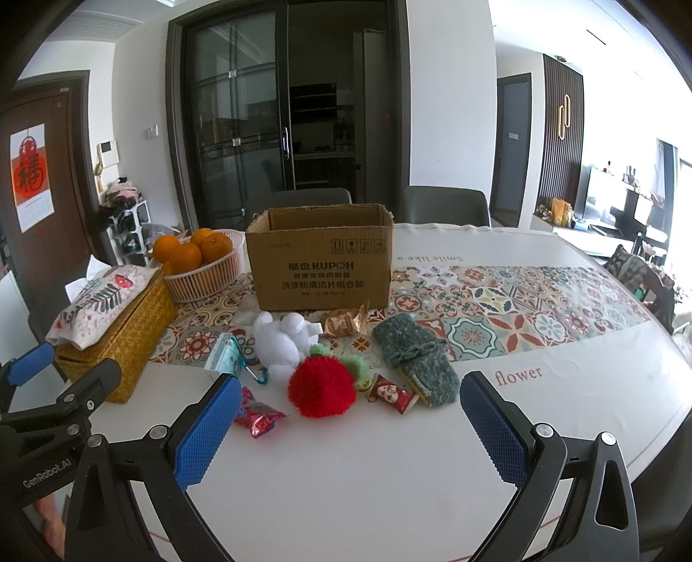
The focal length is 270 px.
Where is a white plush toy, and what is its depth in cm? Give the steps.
Location: (282, 342)
Edges: (261, 363), (299, 314)
Apparent size = sqrt((299 - 261)^2 + (363 - 314)^2) = 62 px
Physical size: about 8.3 cm
Depth = focal length * physical size / apparent size = 270 * 8.3 / 62 = 36.1 cm
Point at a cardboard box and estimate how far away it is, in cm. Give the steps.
Location: (313, 258)
Edges: (249, 260), (391, 254)
Apparent size = sqrt((391 - 249)^2 + (260 - 254)^2) = 142 px
Physical size: about 22.6 cm
Depth = focal length * physical size / apparent size = 270 * 22.6 / 142 = 43.0 cm
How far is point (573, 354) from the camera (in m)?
0.34
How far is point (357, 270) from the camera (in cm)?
42.0
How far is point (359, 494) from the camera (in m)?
0.22
